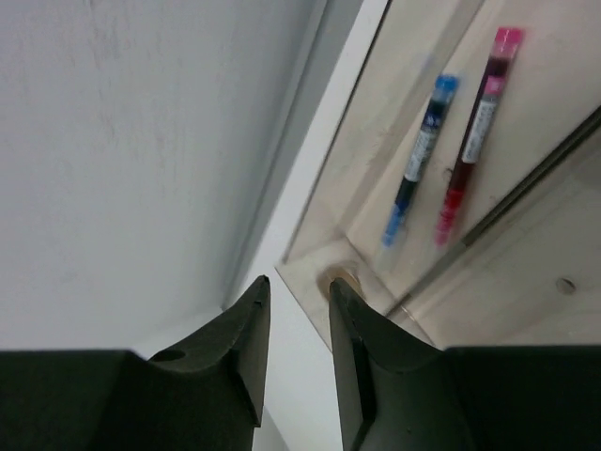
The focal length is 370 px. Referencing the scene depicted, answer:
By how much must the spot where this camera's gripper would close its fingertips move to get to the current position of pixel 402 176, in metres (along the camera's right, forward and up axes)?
(0.062, 0.080, 0.055)

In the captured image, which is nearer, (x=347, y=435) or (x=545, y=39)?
(x=347, y=435)

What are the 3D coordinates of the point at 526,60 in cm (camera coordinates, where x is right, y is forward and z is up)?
(9.2, 15.4, 7.1)

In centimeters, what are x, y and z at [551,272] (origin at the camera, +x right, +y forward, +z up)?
(11.8, 17.7, -2.1)

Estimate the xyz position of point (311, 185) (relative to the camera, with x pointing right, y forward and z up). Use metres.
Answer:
(0.003, 0.316, 0.038)

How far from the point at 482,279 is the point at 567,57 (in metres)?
0.12

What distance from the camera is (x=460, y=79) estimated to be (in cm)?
17.8

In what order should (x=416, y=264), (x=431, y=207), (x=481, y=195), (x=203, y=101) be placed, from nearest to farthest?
(x=481, y=195), (x=431, y=207), (x=416, y=264), (x=203, y=101)

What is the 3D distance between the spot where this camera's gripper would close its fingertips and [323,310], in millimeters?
117

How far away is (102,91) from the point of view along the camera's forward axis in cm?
25.6

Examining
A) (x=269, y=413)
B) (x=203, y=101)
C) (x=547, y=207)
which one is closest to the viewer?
(x=547, y=207)

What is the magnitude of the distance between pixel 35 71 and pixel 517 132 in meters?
0.27

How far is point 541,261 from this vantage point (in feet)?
0.58

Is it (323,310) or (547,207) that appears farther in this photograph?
(323,310)

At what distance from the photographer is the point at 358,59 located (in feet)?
0.75

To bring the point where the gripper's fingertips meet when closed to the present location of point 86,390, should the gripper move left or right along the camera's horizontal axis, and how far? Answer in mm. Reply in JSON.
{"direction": "left", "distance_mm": 16}

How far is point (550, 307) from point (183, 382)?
19.6 cm

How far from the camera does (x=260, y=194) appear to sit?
1.445ft

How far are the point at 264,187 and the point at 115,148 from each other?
16.1cm

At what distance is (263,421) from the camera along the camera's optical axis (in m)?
0.73

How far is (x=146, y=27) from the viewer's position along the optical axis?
9.30 inches

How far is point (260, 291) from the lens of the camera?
0.404 ft

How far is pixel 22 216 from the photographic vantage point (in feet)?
1.01

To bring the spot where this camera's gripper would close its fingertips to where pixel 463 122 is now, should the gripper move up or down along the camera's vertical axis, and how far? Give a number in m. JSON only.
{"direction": "up", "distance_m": 0.076}

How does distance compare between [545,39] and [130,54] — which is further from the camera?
[130,54]

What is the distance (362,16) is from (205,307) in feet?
2.30

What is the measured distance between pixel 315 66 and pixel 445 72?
12.9 centimetres
